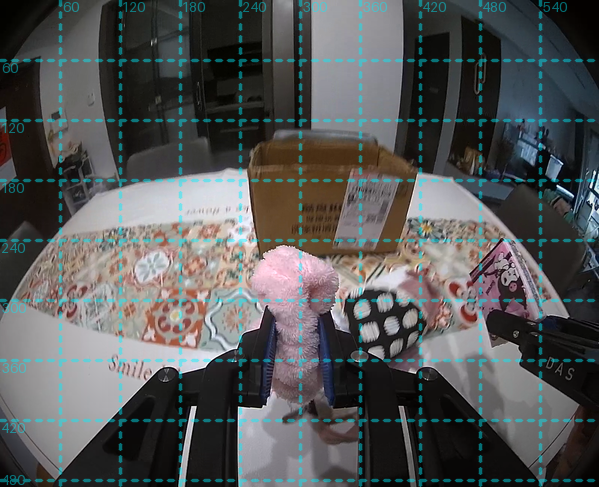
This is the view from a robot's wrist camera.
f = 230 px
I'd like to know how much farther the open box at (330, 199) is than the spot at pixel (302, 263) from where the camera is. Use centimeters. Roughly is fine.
Taking the spot at pixel (302, 263) as the reference, the open box at (330, 199) is farther away by 19 cm.
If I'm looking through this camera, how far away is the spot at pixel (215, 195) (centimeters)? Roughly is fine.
From where the picture was taken, the spot at pixel (215, 195) is about 56 cm away.
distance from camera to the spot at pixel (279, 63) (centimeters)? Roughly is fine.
From the lens, the spot at pixel (279, 63) is about 115 cm away.
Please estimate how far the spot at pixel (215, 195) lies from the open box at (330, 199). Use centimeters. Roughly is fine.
The straight-line distance between the spot at pixel (215, 195) and the open box at (330, 199) is 37 cm.
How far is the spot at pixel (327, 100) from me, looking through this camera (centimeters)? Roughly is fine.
The range from the camera to the spot at pixel (327, 100) is 119 cm.
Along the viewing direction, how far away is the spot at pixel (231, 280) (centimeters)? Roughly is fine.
From the lens, the spot at pixel (231, 280) is about 34 cm away.
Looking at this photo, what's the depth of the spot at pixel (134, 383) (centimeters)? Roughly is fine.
From where the picture was taken, the spot at pixel (134, 383) is about 20 cm away.
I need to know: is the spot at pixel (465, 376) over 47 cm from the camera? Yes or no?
No.
